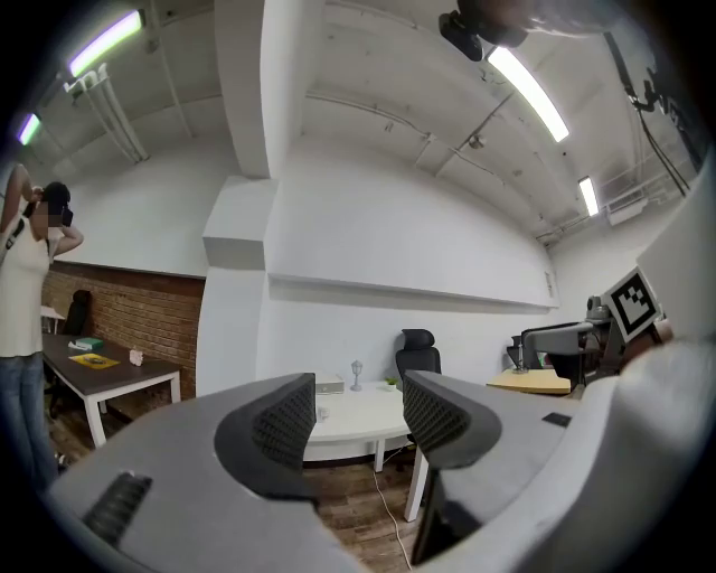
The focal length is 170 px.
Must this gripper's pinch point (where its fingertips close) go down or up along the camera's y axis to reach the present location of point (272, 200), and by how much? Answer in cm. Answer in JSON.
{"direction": "up", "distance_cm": 62.6}

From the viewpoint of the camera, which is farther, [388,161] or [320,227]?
[388,161]

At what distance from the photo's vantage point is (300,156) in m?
1.386

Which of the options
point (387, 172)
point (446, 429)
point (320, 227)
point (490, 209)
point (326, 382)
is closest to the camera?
point (446, 429)

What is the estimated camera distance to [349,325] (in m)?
1.290

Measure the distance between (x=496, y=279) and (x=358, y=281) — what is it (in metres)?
1.837

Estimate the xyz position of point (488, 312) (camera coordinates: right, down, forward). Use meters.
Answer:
(1.621, 0.346, 1.833)

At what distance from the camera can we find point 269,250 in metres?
1.022

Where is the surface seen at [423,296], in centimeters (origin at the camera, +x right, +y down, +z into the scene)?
(60.6, 10.1, 157.1)

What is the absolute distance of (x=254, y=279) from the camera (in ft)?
3.233

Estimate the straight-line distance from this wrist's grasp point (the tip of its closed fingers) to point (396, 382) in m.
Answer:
1.060

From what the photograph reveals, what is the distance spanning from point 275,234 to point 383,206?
98.9 cm

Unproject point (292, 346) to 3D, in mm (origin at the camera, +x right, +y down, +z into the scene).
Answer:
(-489, 437, 1123)

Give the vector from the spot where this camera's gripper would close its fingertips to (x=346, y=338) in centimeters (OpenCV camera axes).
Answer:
(-11.9, 35.3, 114.5)

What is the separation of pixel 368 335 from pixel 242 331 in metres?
0.902

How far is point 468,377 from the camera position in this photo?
1.506 m

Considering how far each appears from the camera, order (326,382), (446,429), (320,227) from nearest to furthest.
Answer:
(446,429), (326,382), (320,227)

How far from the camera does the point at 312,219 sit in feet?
4.083

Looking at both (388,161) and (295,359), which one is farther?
(388,161)

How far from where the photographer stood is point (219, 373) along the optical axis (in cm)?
77.6

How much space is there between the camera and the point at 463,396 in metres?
0.067

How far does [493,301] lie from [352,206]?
208.4cm

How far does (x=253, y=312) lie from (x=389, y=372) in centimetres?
111.0

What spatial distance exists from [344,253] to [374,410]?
102.7 cm

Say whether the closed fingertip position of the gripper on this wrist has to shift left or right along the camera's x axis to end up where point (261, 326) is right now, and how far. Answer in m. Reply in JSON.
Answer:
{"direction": "left", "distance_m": 0.641}

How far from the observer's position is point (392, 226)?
146.6 centimetres

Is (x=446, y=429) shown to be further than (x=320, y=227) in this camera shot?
No
